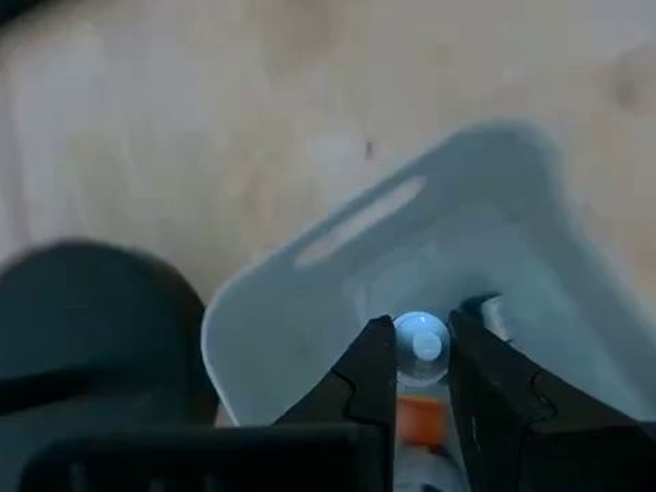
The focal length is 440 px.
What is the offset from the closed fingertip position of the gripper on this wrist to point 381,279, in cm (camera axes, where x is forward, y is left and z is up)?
(11.3, -0.6, 0.4)

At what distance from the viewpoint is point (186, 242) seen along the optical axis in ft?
0.85

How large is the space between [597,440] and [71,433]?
255mm

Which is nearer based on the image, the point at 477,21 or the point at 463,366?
the point at 463,366

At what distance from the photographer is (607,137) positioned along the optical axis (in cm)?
20.1

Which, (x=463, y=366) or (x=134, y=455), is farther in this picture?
(x=463, y=366)

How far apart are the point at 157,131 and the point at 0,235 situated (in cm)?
12.2

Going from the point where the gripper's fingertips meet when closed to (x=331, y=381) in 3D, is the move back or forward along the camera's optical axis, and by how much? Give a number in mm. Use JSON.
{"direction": "back", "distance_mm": 36}

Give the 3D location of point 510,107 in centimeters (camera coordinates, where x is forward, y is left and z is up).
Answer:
(21.7, -9.3, 7.0)

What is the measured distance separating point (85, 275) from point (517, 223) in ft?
0.72

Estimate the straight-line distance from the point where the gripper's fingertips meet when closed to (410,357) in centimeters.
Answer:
1.5

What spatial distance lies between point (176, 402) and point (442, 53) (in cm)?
22.1

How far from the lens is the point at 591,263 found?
19.5 centimetres

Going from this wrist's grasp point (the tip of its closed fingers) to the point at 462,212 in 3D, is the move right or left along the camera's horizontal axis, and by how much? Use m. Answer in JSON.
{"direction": "right", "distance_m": 0.044}

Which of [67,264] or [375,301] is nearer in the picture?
[375,301]

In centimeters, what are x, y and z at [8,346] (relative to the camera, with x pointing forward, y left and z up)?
(24.9, 16.7, -5.3)

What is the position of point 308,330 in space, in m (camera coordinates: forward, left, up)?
(0.222, 0.009, -0.042)

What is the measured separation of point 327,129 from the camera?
244 mm

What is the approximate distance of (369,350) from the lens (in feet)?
0.27

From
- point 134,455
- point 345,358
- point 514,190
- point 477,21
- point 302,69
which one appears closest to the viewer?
point 134,455

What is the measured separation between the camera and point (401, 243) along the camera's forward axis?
220 mm

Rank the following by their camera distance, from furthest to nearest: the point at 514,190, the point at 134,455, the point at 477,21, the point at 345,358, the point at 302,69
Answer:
the point at 302,69
the point at 477,21
the point at 514,190
the point at 345,358
the point at 134,455

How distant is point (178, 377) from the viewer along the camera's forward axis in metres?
0.22

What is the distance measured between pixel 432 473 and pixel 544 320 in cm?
8.6

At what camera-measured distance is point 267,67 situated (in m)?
0.26

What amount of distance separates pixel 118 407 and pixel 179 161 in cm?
13.6

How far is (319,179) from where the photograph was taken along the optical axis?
24.1 cm
